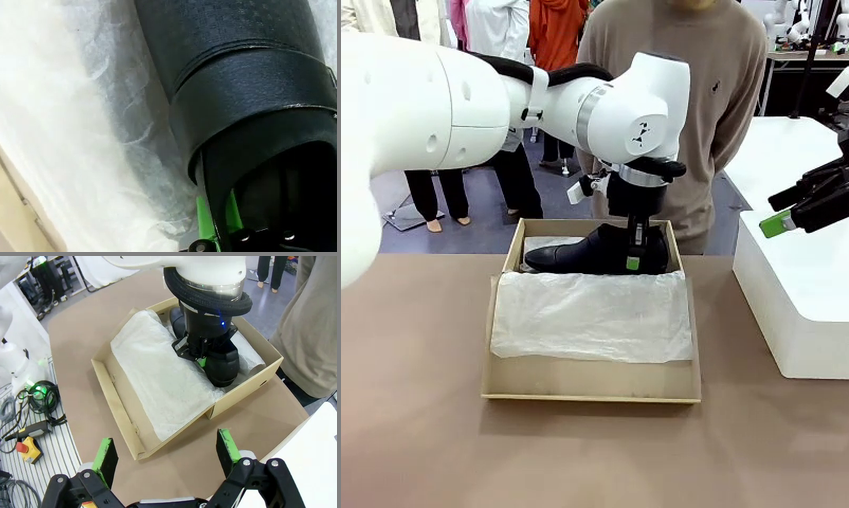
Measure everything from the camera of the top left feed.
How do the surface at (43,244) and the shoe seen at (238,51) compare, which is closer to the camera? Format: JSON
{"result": "shoe seen at (238,51)"}
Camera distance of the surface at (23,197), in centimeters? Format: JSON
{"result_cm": 30}
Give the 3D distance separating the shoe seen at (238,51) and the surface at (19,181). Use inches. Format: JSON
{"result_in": 11}
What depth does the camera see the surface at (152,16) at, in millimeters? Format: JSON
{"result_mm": 112}
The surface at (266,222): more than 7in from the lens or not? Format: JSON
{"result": false}
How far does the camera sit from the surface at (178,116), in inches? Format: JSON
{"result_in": 4}
